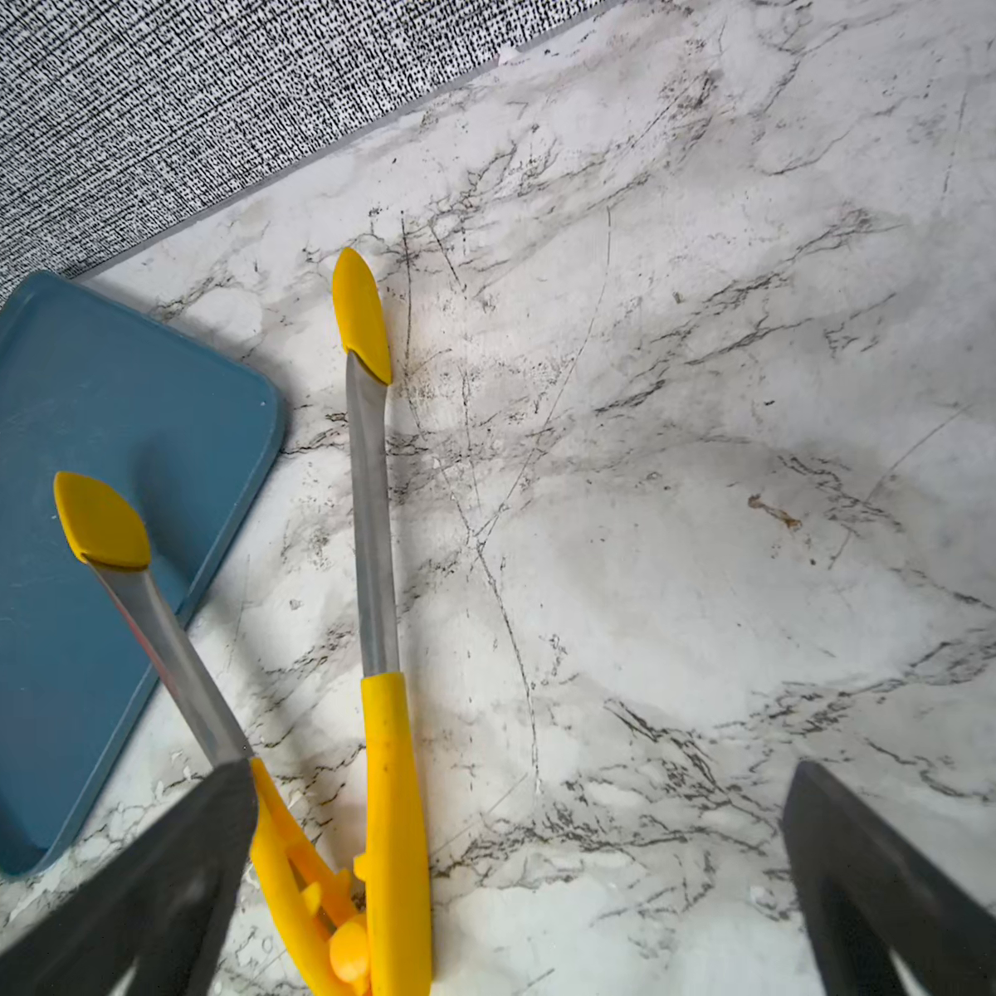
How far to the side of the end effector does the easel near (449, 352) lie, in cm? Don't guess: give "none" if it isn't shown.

none

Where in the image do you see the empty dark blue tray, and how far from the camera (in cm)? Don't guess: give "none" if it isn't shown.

(26, 517), 37.7 cm

